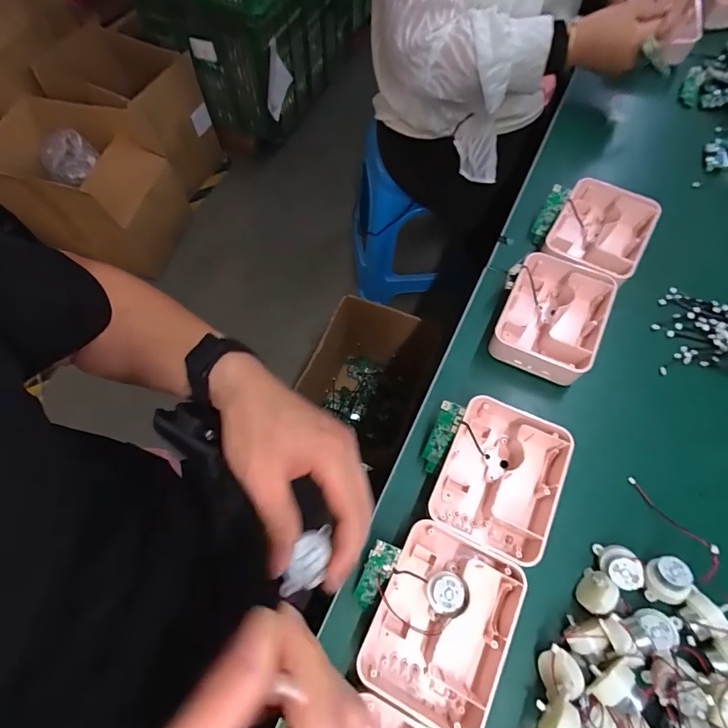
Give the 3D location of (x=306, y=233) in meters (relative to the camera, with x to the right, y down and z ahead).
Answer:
(-0.195, -0.444, 1.402)

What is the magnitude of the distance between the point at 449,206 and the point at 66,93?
3.665ft

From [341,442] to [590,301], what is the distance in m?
0.360

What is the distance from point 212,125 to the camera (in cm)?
146.2

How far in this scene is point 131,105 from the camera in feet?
3.707

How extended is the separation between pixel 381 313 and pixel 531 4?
0.584m

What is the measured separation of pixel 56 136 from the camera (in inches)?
44.32

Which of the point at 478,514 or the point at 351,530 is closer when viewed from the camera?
the point at 351,530

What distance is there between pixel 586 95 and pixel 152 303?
26.42 inches

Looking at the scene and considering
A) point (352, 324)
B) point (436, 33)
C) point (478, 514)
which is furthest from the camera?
point (352, 324)

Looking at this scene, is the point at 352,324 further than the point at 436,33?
Yes

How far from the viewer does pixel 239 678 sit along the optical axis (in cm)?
15.2

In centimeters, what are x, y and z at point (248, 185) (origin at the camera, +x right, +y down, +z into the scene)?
(-41.3, -63.6, 147.0)

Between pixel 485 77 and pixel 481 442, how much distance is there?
1.755 feet

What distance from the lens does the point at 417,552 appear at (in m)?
0.369

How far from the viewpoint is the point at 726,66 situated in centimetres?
61.7

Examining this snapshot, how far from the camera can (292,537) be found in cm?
25.4

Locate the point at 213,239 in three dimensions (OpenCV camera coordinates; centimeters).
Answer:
(-53.7, -44.4, 146.8)

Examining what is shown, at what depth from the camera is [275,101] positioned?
1.259 metres

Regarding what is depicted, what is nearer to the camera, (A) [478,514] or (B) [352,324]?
(A) [478,514]

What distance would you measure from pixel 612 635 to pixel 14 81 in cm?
168.7

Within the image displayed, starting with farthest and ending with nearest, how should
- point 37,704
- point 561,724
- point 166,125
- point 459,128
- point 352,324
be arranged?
point 166,125 > point 352,324 > point 459,128 > point 561,724 > point 37,704

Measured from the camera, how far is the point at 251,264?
1.498 m
